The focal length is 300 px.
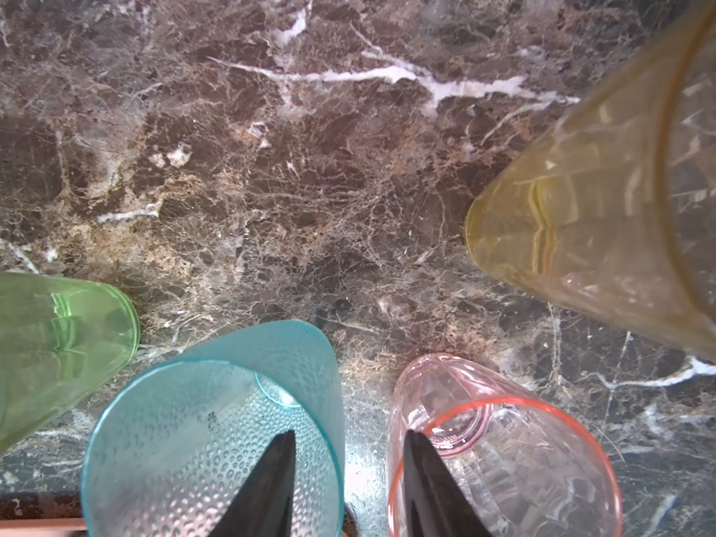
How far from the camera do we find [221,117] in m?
0.195

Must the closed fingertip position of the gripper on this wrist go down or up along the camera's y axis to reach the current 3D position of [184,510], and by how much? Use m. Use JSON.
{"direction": "down", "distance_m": 0.034}

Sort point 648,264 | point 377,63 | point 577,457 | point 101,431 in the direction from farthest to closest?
point 377,63
point 577,457
point 101,431
point 648,264

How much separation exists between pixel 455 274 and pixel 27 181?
11.47 inches

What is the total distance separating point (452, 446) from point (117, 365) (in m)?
0.219

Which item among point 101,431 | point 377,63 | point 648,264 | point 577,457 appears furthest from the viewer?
point 377,63

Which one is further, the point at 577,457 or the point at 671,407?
the point at 671,407

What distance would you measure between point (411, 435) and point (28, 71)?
0.306 meters

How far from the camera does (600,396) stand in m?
0.199

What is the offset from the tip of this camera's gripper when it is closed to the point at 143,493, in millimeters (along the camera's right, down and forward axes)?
(-70, 20, 7)

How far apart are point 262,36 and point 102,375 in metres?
0.217

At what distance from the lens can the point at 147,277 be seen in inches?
7.82

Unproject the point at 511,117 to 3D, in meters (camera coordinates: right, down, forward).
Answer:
(0.095, -0.088, 0.195)

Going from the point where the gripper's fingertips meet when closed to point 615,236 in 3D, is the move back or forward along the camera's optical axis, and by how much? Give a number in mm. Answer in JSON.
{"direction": "back", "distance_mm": 24}

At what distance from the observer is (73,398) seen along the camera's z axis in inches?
5.93

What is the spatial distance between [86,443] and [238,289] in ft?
0.499

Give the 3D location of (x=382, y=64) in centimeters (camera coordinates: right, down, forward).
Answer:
(1.5, -11.9, 19.4)

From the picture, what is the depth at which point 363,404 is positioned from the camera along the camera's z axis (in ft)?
0.656

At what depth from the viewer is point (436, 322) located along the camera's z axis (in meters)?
0.198

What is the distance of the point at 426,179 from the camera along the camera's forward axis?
0.196 meters

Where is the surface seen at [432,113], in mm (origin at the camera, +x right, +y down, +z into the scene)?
(47, -91, 195)

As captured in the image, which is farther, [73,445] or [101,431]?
[73,445]

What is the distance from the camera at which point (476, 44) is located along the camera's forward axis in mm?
194

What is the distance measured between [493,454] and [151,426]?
199mm

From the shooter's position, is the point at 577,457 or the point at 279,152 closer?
the point at 577,457

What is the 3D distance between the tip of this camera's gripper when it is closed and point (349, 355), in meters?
0.107

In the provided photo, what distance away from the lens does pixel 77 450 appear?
0.202 metres
